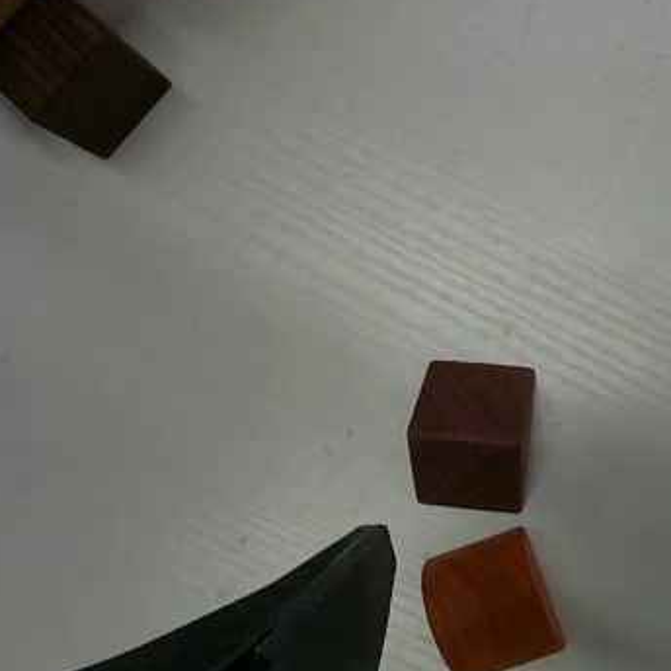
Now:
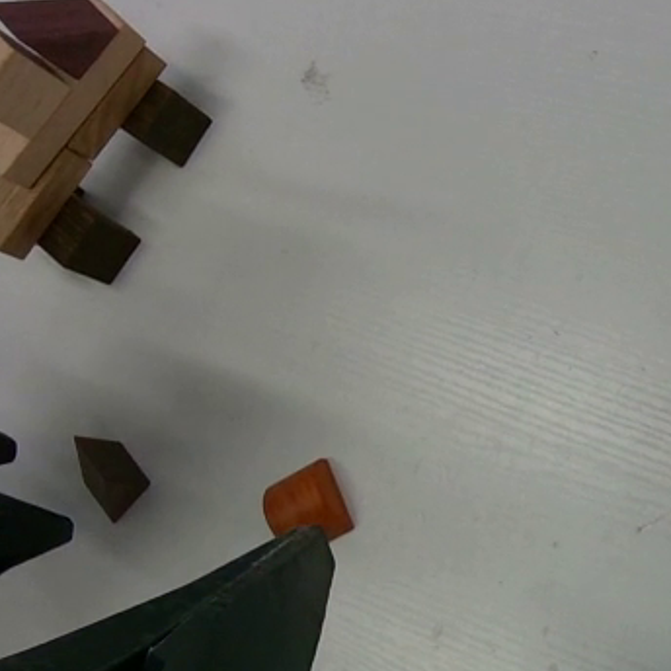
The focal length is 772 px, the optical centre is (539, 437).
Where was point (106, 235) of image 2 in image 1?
[115, 67]
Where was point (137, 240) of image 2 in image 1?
[165, 84]
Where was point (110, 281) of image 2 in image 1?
[108, 153]
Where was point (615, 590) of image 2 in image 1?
out of view
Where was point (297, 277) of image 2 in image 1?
[480, 204]
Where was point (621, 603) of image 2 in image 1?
out of view
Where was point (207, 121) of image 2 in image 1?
out of view
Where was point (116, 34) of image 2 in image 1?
out of view
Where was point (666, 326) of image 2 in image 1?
out of view
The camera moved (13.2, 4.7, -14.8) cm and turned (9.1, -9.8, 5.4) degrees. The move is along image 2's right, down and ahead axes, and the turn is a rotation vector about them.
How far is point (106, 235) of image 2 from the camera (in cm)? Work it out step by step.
In image 1: (115, 67)
Lens distortion: too large to triangulate
Depth by eye ≈ 37.7 cm
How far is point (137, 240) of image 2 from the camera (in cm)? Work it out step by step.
In image 1: (165, 84)
Lens distortion: small
Corrected for the turn = (165, 84) rotated by (-9.1, 9.8, -5.4) degrees = (309, 267)
Disparity in x = 309 - 137 = 172 px
Pixels from centre = 309 - 539 = -230 px
Depth = (focal length × move right - pixels from centre × move ahead) / disparity = (772 × 13.2 - (-230) × (-14.8)) / 172 = (10190.4 - 3404) / 172 = 6786.4 / 172 = 39.5 cm
